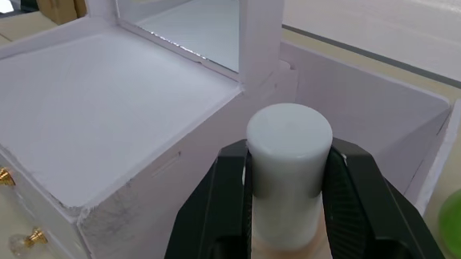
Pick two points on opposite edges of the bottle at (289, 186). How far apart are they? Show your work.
Real size ≈ 4.8 cm
Opposite edges: (289, 103), (289, 251)
Size in pixels = 251 - 103 = 148 px
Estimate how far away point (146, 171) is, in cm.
14.2
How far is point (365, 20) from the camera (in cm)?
64.0
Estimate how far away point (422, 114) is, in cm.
19.9
